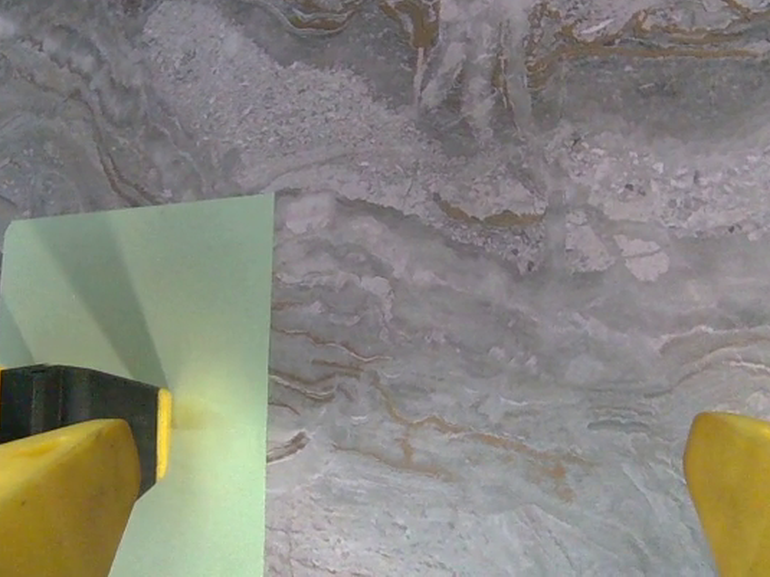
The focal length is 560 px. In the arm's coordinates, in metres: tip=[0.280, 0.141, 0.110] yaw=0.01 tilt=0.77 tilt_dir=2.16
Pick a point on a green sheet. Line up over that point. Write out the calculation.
Green sheet: pixel (160, 291)
Spot straight below the gripper: (553, 390)
Offset right in the picture ≈ -0.177 m
Offset up in the picture ≈ 0.041 m
Picture right, in the arm's axes = (cos(yaw), sin(yaw)) = (cos(0.01), sin(0.01)) = (1.000, 0.010)
Picture up, in the arm's axes = (-sin(yaw), cos(yaw)) = (-0.010, 1.000)
Move = offset right × picture right + offset up × picture up = -0.177 × (1.000, 0.010) + 0.041 × (-0.010, 1.000) = (-0.177, 0.039) m
New position = tip + move = (0.280, 0.141) + (-0.177, 0.039) = (0.103, 0.180) m
Length of the move = √((-0.177)² + 0.039²) = 0.181 m
Lined up before the move (within 0.02 m)? 0.181 ≥ 0.02, so no
